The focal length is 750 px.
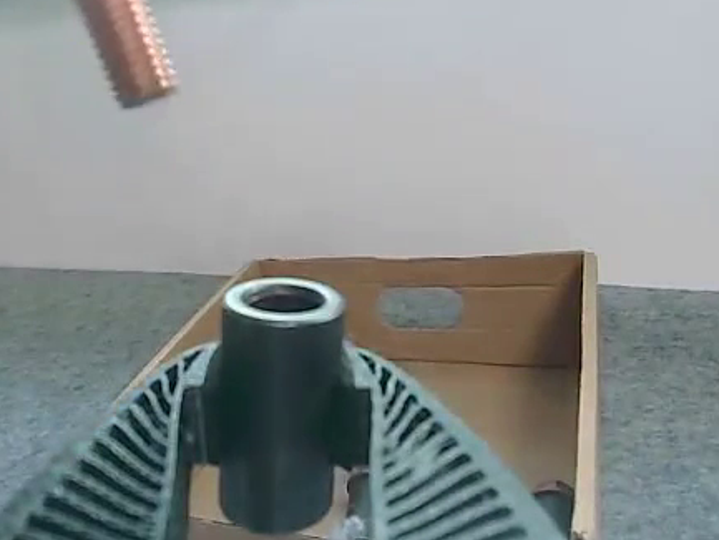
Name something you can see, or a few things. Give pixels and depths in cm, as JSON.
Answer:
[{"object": "sleeve", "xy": [276, 402], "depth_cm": 11.6}]

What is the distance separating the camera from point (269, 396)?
0.378 feet

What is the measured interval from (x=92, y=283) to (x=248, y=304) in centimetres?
54.6

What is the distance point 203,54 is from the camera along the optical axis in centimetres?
50.7

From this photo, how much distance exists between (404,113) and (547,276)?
0.15 m

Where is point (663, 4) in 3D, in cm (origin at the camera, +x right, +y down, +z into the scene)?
(15.5, -13.5, 37.5)

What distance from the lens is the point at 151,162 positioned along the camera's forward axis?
1.869 feet

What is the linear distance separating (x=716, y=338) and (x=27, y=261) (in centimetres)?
56.9

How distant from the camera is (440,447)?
4.00 inches

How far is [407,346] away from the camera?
0.41m

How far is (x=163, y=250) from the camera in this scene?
60.6 centimetres

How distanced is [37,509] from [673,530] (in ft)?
0.84

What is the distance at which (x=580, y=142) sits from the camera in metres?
0.42

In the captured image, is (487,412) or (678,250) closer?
(487,412)

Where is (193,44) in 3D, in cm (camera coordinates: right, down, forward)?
(-11.3, -15.4, 50.6)

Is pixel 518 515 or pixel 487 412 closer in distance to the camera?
pixel 518 515

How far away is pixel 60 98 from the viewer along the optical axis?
0.58 m

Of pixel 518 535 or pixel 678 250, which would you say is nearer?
pixel 518 535
